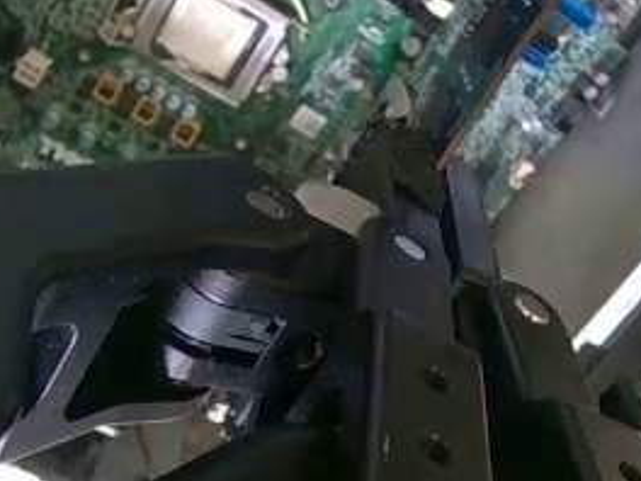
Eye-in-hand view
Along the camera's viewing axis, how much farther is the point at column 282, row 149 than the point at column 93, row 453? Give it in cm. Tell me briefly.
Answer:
8.9 cm behind.
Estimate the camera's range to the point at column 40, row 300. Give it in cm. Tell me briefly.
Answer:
Looks like 8.3 cm.
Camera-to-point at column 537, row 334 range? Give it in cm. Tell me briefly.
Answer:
Depth: 11.8 cm.
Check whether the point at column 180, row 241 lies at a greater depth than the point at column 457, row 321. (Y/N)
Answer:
N
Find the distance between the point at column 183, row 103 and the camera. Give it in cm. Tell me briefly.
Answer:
Close to 41.5 cm.
